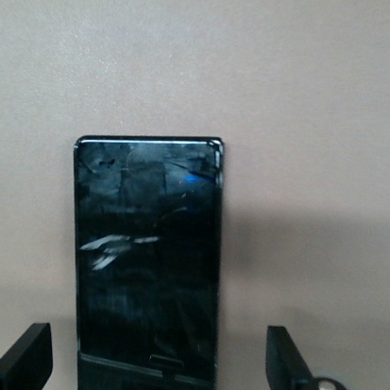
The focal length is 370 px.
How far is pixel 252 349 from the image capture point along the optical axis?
19.3 centimetres

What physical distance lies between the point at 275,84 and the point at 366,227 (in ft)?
0.28

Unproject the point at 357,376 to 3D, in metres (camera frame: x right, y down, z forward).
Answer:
(0.087, 0.098, 0.195)

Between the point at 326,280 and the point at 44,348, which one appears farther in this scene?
the point at 326,280

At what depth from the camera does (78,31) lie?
0.17 metres

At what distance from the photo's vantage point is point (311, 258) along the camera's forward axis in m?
0.19

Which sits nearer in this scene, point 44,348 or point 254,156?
point 44,348

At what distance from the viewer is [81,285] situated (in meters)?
0.18

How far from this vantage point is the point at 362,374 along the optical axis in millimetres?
195

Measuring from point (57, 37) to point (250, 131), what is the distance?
10.4cm

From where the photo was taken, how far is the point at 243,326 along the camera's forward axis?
19.2 cm

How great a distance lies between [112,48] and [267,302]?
0.489ft

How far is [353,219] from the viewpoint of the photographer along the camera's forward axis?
0.609 ft

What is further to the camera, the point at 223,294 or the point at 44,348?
the point at 223,294

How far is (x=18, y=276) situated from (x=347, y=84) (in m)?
0.19

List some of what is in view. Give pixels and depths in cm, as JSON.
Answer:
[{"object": "long black phone", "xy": [148, 257], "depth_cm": 17.9}]

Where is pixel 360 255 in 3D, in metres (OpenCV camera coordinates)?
(0.084, 0.031, 0.188)

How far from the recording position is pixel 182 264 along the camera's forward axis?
0.18 meters
